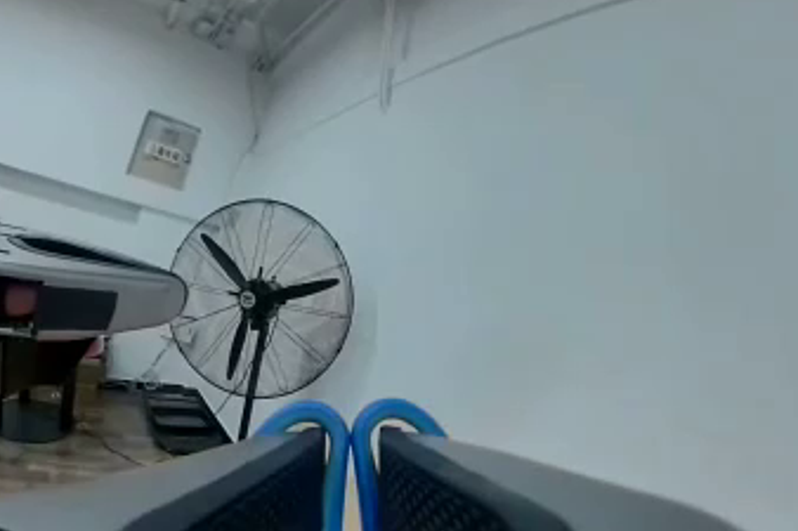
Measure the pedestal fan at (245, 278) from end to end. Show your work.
Actual size ~ 73.2 cm
Opposite edges: (204, 219), (314, 379)
Apparent size = sqrt((314 - 204)**2 + (379 - 219)**2) = 194 px
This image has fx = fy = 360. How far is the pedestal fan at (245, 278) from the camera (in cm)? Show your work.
Depth = focal length * actual size / apparent size = 360 * 73.2 / 194 = 135.8 cm
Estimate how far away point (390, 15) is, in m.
1.566
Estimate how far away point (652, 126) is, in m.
0.691
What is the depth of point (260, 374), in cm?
132.8
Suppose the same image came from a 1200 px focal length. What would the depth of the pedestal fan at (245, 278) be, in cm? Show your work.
Depth = focal length * actual size / apparent size = 1200 * 73.2 / 194 = 452.8 cm
